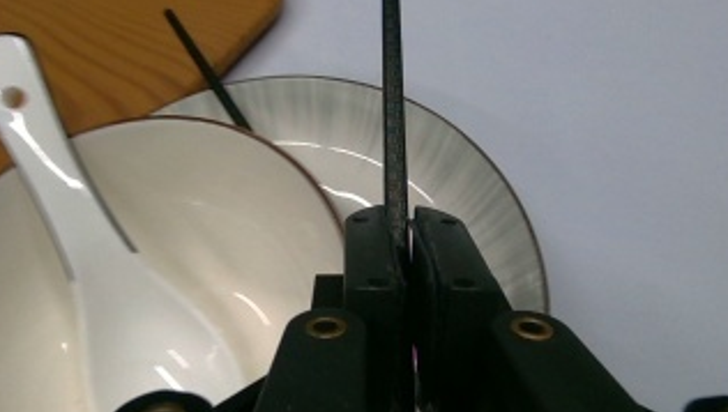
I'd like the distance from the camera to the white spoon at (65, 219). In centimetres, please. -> Roughly 13 cm.
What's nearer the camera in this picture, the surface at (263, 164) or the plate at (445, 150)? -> The surface at (263, 164) sits closer.
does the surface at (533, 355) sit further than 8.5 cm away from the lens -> no
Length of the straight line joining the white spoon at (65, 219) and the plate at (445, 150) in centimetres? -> Approximately 12 cm.
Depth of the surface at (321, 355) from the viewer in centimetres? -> Approximately 6 cm.
